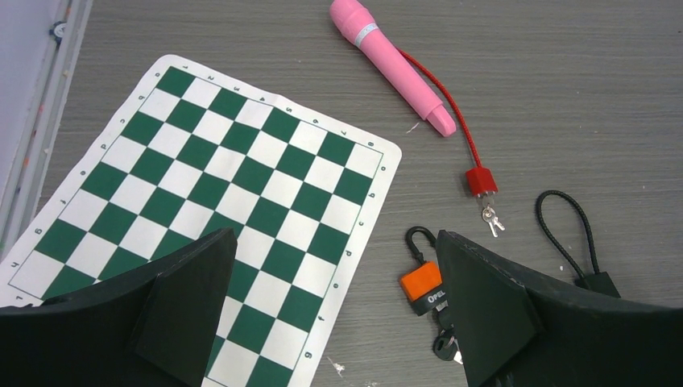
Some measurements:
Estimate the camera's range to the spot at <595, 172>. Measure in m.
0.449
Kindly provide the distance between the spot at <595, 172> and the spot at <376, 230>. Measure in m.
0.304
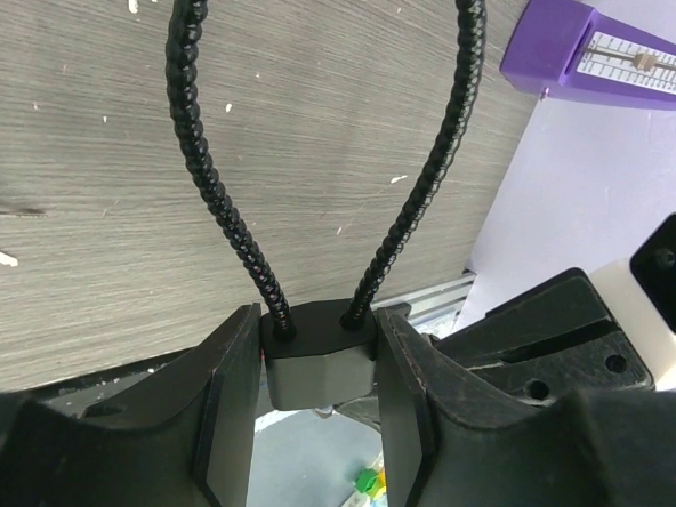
Estimate the camera's range to the spot at <96, 324>. Measure in m.
0.315
Kindly provide the distance between the spot at <365, 411> and the spot at <337, 82>. Measure in m.
0.274
